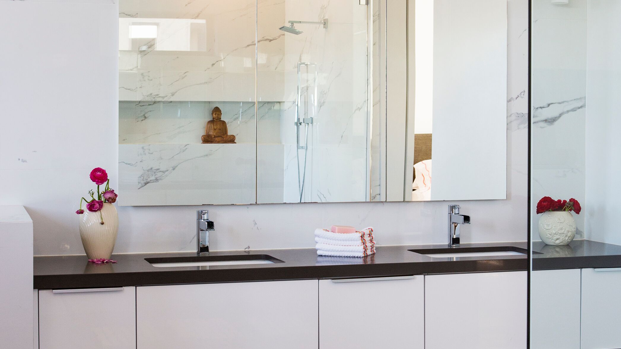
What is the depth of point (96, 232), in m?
3.219
